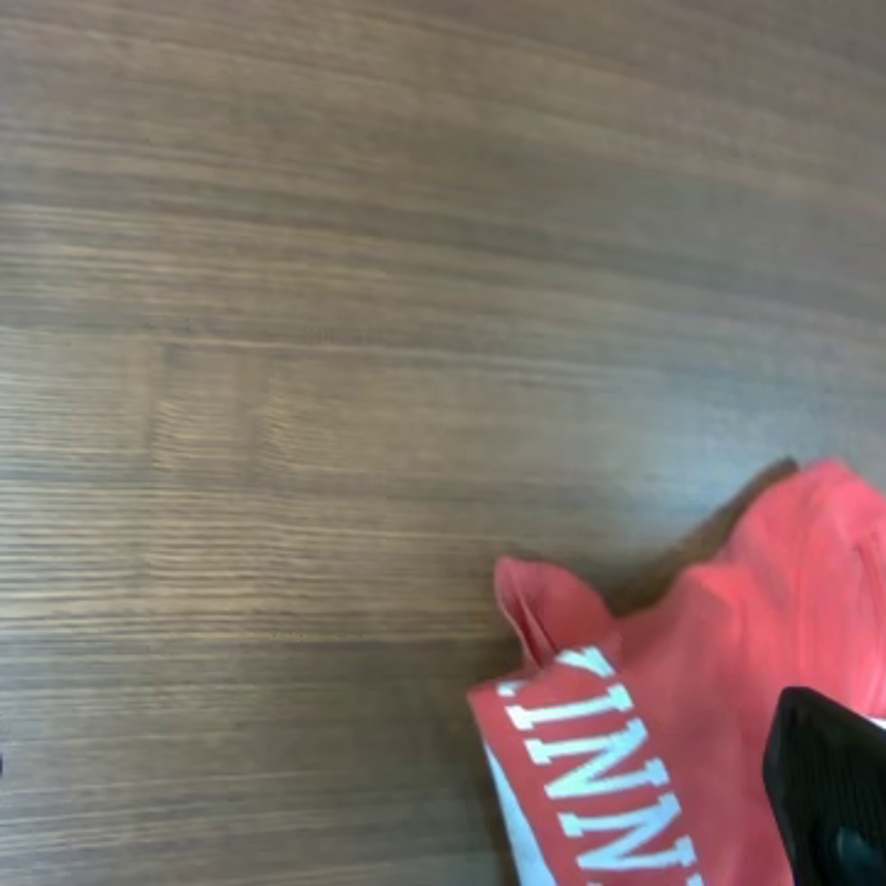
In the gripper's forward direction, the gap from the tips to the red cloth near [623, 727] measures 0.13 metres.
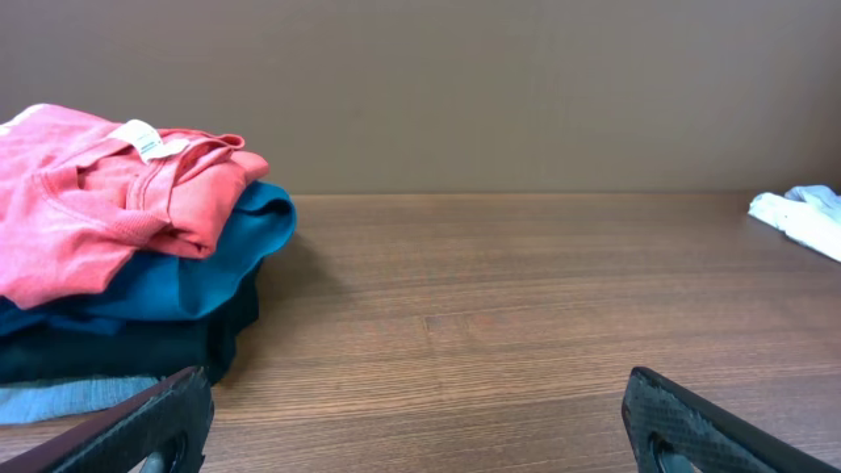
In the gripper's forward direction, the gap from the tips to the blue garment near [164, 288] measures 0.15 metres.
